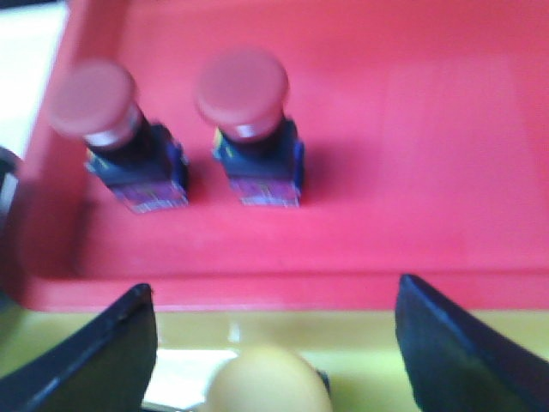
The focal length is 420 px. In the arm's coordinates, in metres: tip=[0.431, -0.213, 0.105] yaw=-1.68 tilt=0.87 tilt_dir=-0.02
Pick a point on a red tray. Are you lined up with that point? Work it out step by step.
Red tray: at (418, 106)
Spot straight below the gripper: (304, 358)
Gap right in the image ≈ 0.075 m
Gap up in the image ≈ 0.137 m
Image right, in the arm's axes = (cos(yaw), sin(yaw)) = (cos(-1.68), sin(-1.68)) = (-0.109, -0.994)
Image up, in the arm's axes = (-sin(yaw), cos(yaw)) = (0.994, -0.109)
Move = gap right × image right + gap up × image up = 0.075 × (-0.109, -0.994) + 0.137 × (0.994, -0.109) = (0.128, -0.089) m
New position = tip + move = (0.431, -0.213) + (0.128, -0.089) = (0.559, -0.302) m
Length of the move = √(0.128² + (-0.089)²) = 0.156 m
Lined up (within 0.02 m)? 0.156 ≥ 0.02, so no
